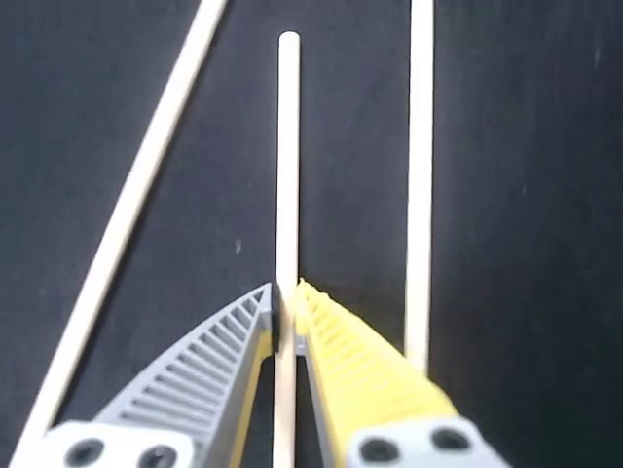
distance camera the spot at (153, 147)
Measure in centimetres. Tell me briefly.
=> Relative to the camera, the spot at (153, 147) sits at a depth of 16 centimetres.
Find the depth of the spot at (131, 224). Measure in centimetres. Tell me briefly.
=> The camera is separated from the spot at (131, 224) by 16 centimetres.
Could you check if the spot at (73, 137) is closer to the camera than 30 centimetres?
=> yep
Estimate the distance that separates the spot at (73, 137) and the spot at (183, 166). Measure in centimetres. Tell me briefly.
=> The spot at (183, 166) lies at a distance from the spot at (73, 137) of about 4 centimetres.
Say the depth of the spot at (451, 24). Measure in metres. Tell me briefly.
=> From where the picture was taken, the spot at (451, 24) is about 0.15 metres away.
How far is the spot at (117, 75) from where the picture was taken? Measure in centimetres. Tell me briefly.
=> From the lens, the spot at (117, 75) is about 16 centimetres away.
